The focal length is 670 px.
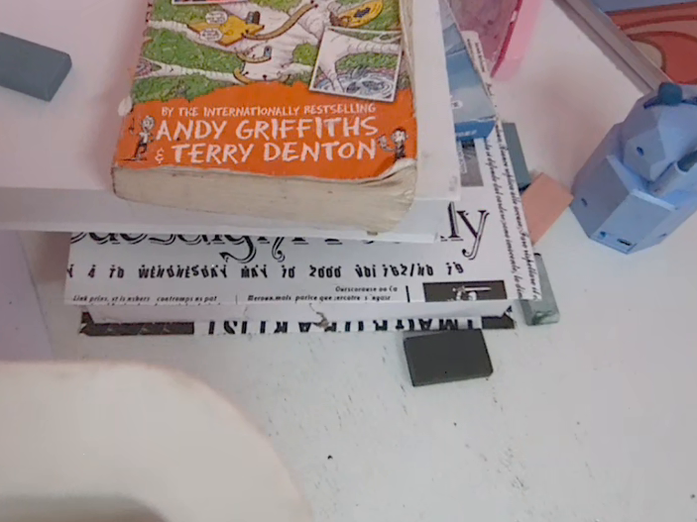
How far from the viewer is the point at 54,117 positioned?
31.1cm

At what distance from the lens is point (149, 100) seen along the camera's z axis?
0.940 feet

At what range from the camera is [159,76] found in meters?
0.293

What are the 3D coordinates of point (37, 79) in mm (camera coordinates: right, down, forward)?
(-156, -84, 311)

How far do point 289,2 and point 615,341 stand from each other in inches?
10.23

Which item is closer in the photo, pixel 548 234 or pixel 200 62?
pixel 200 62

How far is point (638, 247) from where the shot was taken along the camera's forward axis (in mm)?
430

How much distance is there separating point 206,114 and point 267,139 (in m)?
0.030

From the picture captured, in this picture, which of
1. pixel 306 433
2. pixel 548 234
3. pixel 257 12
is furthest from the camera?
pixel 548 234

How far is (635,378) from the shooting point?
403 millimetres

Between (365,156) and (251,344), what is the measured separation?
0.472 feet

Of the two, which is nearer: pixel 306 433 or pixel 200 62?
pixel 200 62

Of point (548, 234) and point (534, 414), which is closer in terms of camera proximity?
point (534, 414)

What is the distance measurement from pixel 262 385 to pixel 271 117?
0.486 ft

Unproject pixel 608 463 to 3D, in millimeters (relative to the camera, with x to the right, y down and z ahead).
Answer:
(135, 98, 382)

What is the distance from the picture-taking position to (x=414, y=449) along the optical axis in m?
0.369

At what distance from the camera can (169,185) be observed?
27.9 cm

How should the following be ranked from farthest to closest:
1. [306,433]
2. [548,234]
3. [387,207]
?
1. [548,234]
2. [306,433]
3. [387,207]

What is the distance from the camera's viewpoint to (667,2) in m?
0.544

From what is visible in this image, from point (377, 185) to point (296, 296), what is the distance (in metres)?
0.096

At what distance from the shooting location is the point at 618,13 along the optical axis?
58.6 cm

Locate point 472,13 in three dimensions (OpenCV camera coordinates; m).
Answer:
(0.088, -0.171, 0.491)

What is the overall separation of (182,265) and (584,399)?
232mm
